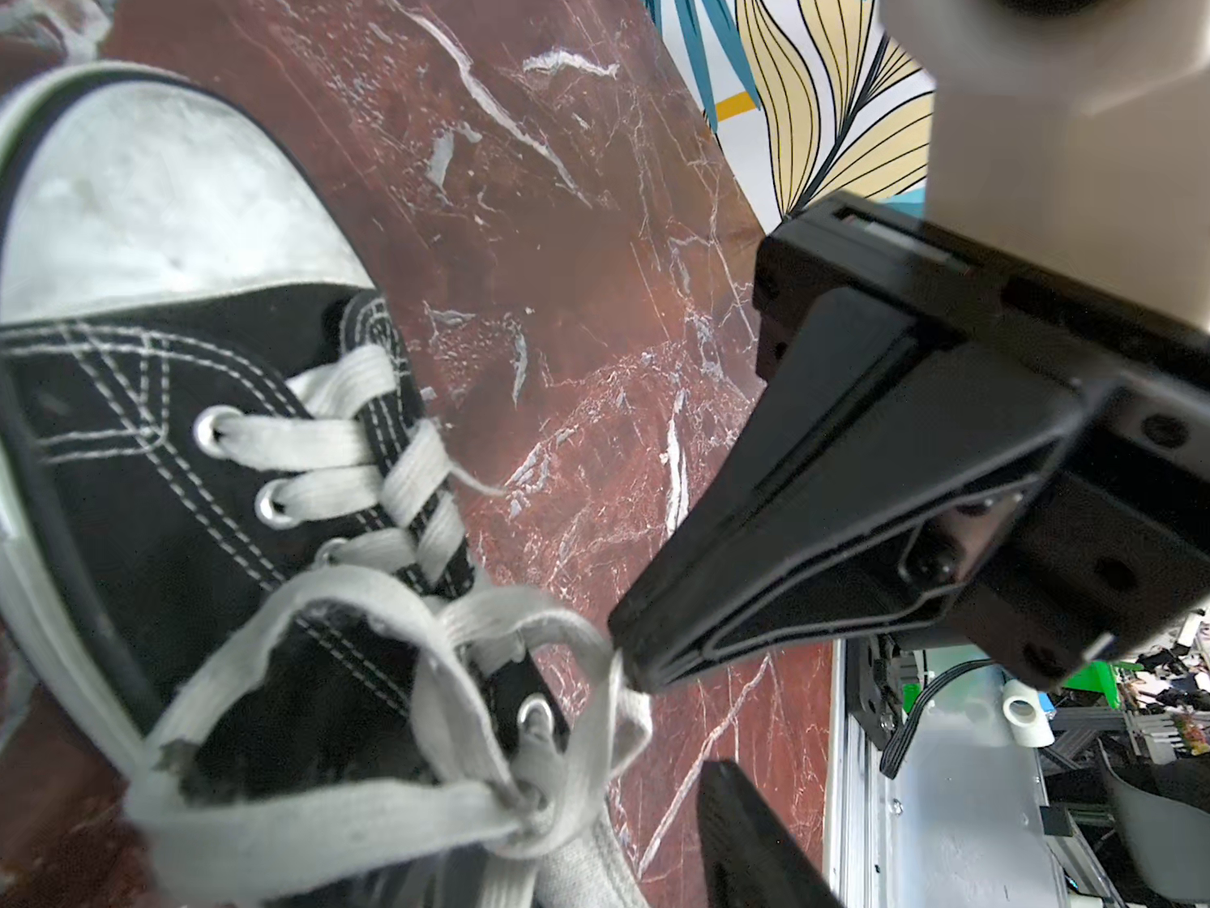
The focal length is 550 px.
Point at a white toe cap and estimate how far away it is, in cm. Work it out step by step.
Position in the image: (151, 193)
Edge pixels: (161, 83), (184, 300)
Apparent size = √((184 - 161)² + (300 - 83)²) = 218 px
Actual size ≈ 4.5 cm
Distance from the camera = focal length × actual size / apparent size = 550 × 4.5 / 218 = 11.4 cm
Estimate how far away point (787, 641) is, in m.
0.117
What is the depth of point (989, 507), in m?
0.100
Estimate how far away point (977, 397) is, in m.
0.090
